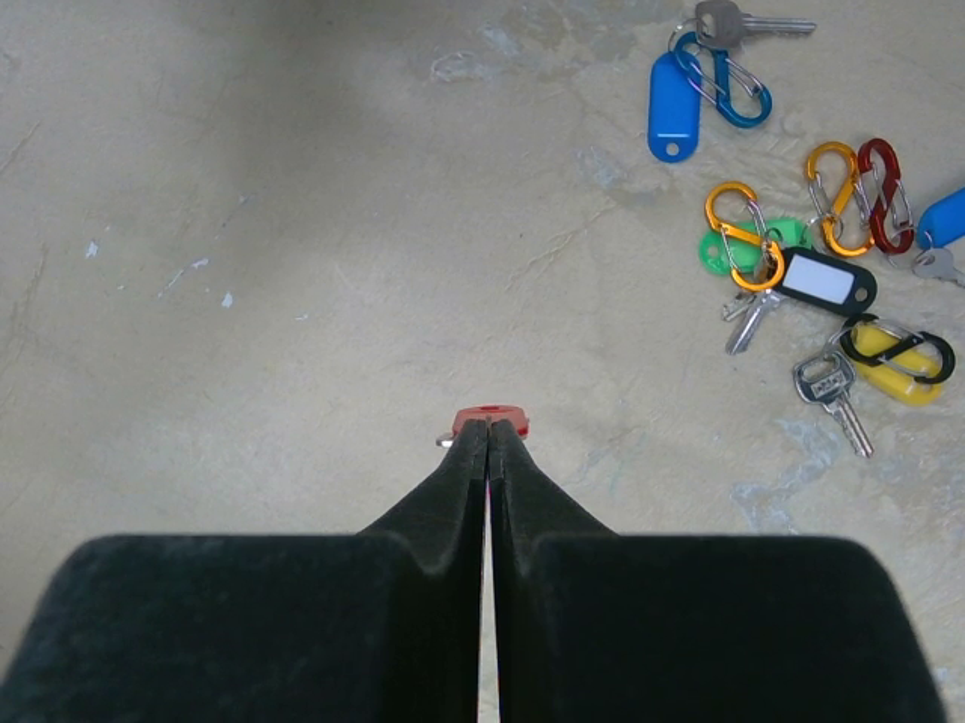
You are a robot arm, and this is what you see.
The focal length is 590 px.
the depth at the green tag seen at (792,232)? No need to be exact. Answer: about 10 inches
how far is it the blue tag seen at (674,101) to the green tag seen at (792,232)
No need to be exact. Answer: about 3 inches
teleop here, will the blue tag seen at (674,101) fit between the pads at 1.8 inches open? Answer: yes
